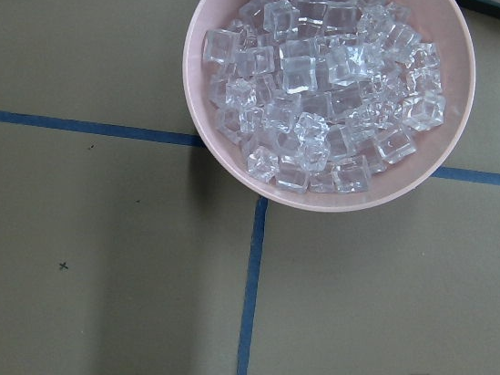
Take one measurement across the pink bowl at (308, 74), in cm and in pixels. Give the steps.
Actual size ≈ 20.5 cm
Opposite edges: (183, 74), (474, 74)
Apparent size = 474 − 183 = 291 px
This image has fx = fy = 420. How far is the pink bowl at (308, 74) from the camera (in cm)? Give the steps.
Distance = focal length × actual size / apparent size = 420 × 20.5 / 291 = 29.6 cm
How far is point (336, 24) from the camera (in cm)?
32.9
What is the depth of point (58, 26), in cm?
39.3
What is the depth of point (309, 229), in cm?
37.1
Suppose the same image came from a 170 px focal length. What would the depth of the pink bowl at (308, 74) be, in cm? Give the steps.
Distance = focal length × actual size / apparent size = 170 × 20.5 / 291 = 12.0 cm
